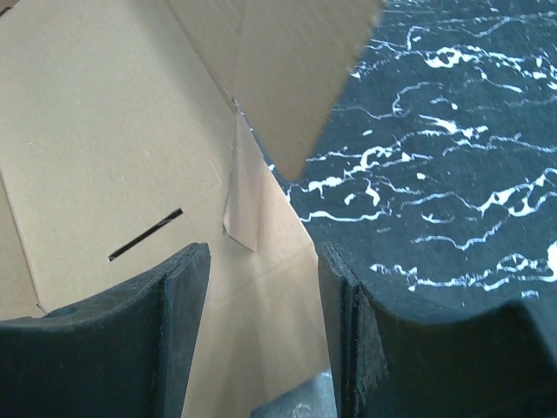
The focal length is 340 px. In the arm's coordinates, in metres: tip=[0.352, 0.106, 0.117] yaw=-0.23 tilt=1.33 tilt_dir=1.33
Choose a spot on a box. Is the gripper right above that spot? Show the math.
Box: at (128, 95)
Where the gripper would land: (256, 279)
Offset right in the picture ≈ -0.095 m
Offset up in the picture ≈ 0.133 m
Picture right, in the arm's axes = (cos(yaw), sin(yaw)) = (cos(-0.23), sin(-0.23)) = (0.974, -0.228)
Picture up, in the arm's axes = (-sin(yaw), cos(yaw)) = (0.228, 0.974)
Move = offset right · picture right + offset up · picture up = -0.095 · (0.974, -0.228) + 0.133 · (0.228, 0.974) = (-0.062, 0.151) m
Target = tip + move = (0.352, 0.106) + (-0.062, 0.151) = (0.290, 0.257) m
Distance to move = √((-0.062)² + 0.151²) = 0.163 m
Lined up (within 0.02 m)? 0.163 ≥ 0.02, so no
